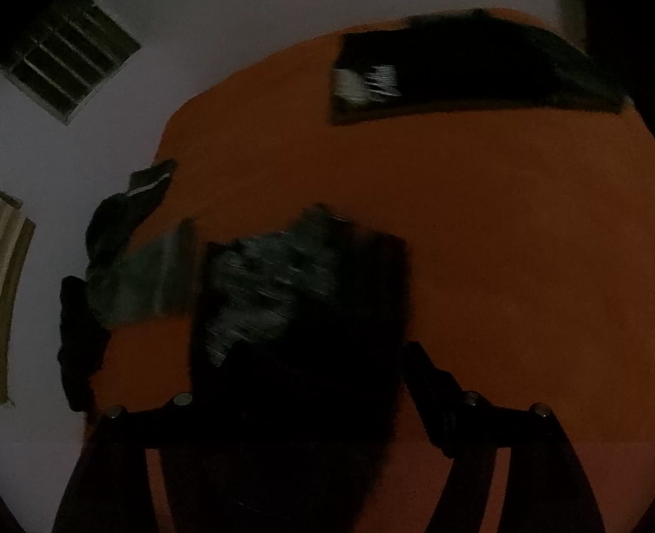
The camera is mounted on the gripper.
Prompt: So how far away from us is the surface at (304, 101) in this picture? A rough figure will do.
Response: 47 cm

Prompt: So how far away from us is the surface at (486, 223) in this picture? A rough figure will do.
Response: 24 cm

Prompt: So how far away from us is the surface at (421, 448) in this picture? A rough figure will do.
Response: 19 cm

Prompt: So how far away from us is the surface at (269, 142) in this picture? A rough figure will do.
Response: 46 cm

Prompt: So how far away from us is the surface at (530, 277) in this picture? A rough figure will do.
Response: 20 cm

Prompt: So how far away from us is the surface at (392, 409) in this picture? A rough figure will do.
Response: 21 cm

